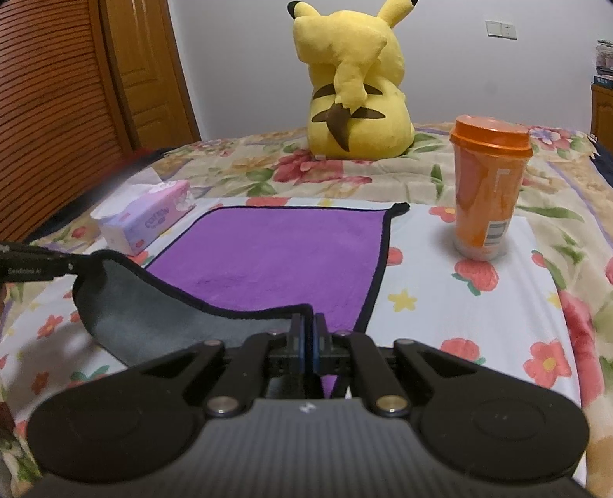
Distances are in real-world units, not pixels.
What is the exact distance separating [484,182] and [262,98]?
1676 mm

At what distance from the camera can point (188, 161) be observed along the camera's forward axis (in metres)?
0.81

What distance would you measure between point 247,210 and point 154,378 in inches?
14.84

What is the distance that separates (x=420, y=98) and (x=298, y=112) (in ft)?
2.32

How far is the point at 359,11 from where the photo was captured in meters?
1.09

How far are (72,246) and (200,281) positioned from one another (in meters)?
0.44

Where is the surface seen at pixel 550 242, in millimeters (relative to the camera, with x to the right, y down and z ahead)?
(308, -9, 266)

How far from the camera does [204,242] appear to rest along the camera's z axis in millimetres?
369

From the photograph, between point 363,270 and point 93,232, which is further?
point 93,232

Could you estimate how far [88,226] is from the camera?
545 millimetres

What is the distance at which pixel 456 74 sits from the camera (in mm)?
1127

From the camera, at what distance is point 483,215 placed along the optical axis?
0.23 meters

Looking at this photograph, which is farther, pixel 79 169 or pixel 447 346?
pixel 79 169

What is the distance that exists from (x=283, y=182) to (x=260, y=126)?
1337 millimetres

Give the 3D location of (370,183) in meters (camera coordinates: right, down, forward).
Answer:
(0.113, -0.115, 0.492)

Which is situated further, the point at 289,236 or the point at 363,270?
the point at 289,236

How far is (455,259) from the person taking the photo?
0.27 meters

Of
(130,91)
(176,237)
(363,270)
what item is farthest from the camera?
(130,91)

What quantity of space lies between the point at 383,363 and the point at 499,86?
1647mm

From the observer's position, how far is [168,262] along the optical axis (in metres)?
0.34

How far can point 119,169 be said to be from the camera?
0.78 m

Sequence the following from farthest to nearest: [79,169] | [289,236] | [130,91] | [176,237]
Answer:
[130,91], [79,169], [176,237], [289,236]

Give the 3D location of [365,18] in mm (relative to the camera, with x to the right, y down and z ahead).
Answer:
(125, -495, 462)
